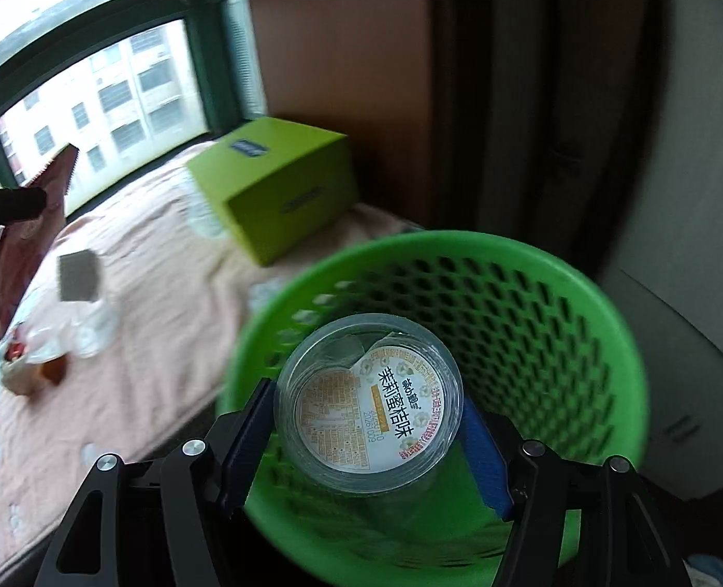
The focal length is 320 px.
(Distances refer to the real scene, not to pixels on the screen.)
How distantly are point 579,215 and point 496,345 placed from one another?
37.1cm

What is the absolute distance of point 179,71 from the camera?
60.4 centimetres

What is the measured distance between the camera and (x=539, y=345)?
252mm

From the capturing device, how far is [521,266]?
0.243m

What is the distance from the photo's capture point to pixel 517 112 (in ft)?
1.139

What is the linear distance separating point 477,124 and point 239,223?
251 millimetres

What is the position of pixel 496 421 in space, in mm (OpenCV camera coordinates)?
(41, 38, 85)

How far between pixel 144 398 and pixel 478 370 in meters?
0.343

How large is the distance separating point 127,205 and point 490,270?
689mm

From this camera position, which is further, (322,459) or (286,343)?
(286,343)

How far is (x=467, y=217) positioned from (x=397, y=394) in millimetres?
296

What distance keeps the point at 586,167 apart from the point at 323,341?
524 millimetres

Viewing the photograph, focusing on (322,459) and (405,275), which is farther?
(405,275)

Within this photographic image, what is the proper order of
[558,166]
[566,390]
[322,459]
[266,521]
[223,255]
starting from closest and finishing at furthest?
[322,459]
[266,521]
[566,390]
[223,255]
[558,166]

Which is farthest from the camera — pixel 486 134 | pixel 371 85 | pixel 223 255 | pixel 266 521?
pixel 223 255

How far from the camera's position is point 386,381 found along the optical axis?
11.9cm

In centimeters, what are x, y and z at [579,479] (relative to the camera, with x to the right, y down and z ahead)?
(5.8, 4.9, 5.9)

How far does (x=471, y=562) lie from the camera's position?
10.8 cm

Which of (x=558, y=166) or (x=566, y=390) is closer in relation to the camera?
(x=566, y=390)

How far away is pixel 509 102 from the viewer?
31.7 cm

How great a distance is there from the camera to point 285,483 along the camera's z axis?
16.4cm

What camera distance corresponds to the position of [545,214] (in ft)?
1.706

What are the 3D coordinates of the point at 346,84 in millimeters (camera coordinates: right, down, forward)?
(-16, -220, 285)
